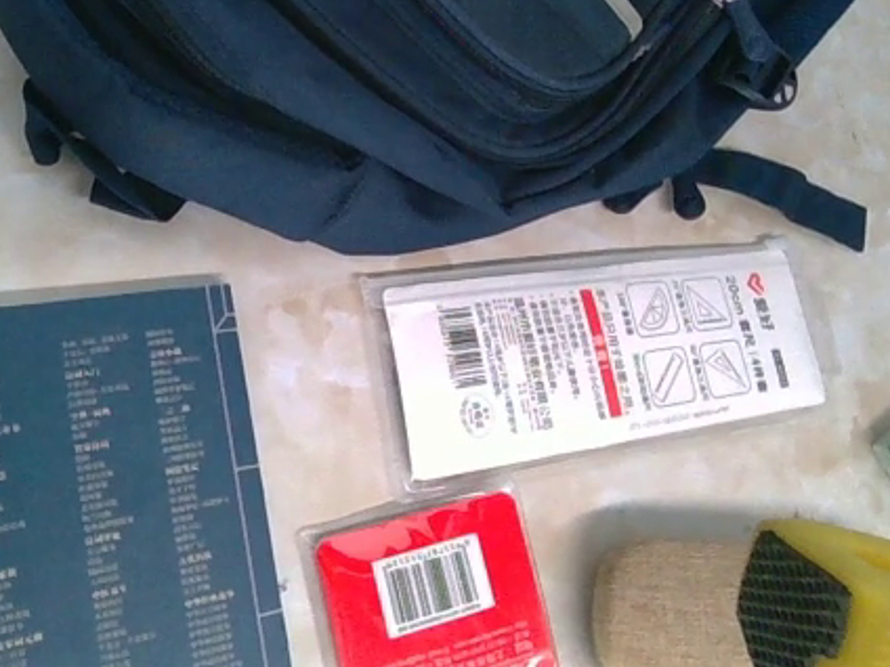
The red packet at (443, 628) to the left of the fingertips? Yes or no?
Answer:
No
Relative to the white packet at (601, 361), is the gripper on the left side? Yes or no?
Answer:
Yes
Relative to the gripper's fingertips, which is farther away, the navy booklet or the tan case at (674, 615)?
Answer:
tan case
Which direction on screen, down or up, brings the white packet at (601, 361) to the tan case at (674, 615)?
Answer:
down
